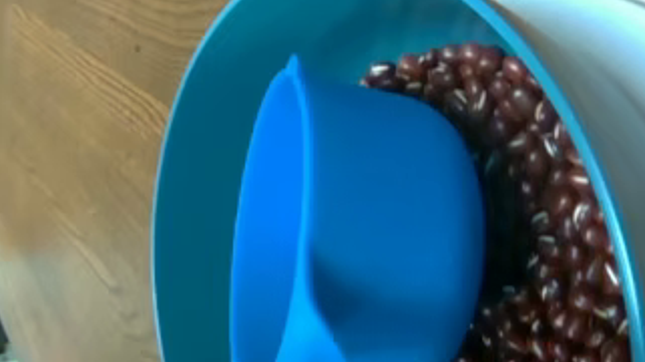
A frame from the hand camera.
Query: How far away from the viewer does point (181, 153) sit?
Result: Roughly 0.212 m.
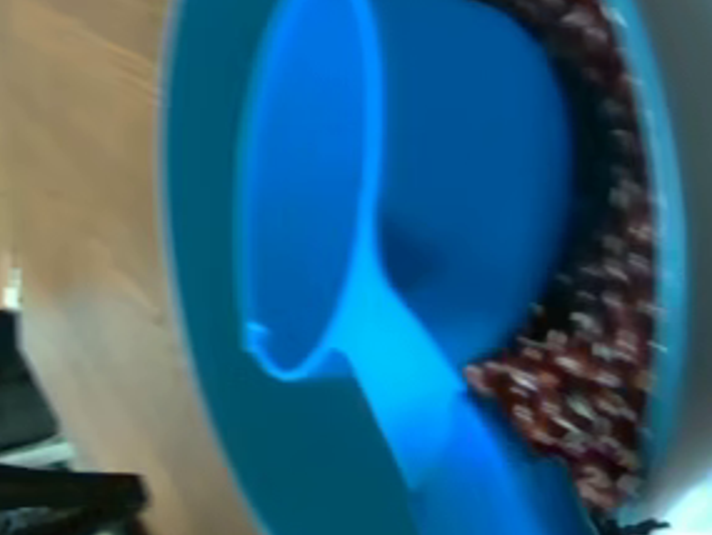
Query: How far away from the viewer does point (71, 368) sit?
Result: Roughly 0.787 m.
